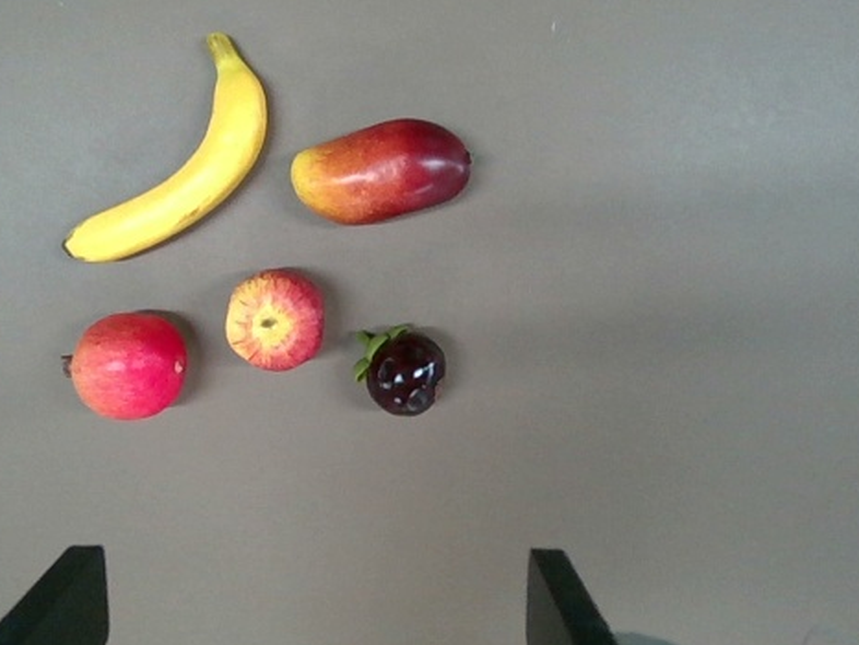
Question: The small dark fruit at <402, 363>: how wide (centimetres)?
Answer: About 6.1cm.

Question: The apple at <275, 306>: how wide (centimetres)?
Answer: About 6.5cm.

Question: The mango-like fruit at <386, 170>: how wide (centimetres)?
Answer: About 6.1cm.

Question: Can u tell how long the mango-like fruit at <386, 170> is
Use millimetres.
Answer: About 119mm.

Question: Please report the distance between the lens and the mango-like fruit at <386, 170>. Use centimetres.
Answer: About 46.9cm.

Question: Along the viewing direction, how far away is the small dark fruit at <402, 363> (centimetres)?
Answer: About 50.0cm.

